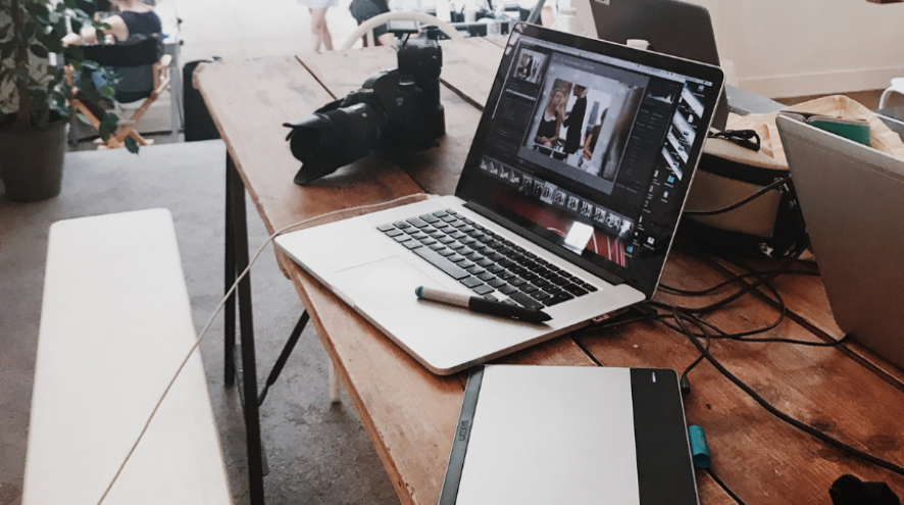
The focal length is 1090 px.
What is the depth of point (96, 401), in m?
1.38
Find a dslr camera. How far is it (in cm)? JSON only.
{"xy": [377, 113], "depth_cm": 140.4}
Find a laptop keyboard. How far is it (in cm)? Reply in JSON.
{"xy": [485, 260], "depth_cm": 115.9}
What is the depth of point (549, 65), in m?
1.22
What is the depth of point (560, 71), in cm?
120.2
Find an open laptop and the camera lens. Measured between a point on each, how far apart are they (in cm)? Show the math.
Open laptop: at (534, 204), depth ≈ 122.2 cm
Camera lens: at (335, 139), depth ≈ 135.4 cm
Gap in the image plane ≈ 25.2 cm
Depth gap = 135.4 - 122.2 = 13.2 cm
Total distance = √(gap in the image plane² + depth gap²) = √(25.2² + 13.2²) = 28.4 cm
